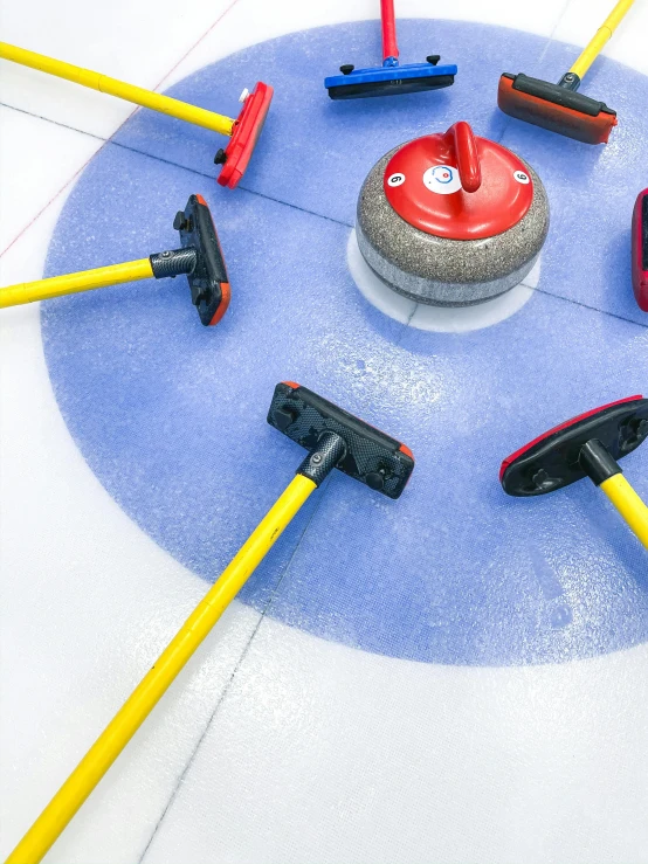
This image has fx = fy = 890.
Prompt: how far between the curling stone located at (452, 218) and the orange broom head located at (556, 109)
(in metres)
Response: The vector from the curling stone located at (452, 218) to the orange broom head located at (556, 109) has a length of 0.48m.

Prompt: How far apart are the red curling stone handle located at (466, 154) and the spot at (253, 668) in real space, point to point (metres)?
Response: A string stretched from the red curling stone handle located at (466, 154) to the spot at (253, 668) would measure 0.77m.

Prompt: How far away from the viewer does the red curling stone handle located at (466, 154) sit (metres)?
Response: Looking through the camera, the red curling stone handle located at (466, 154) is about 1.23m away.

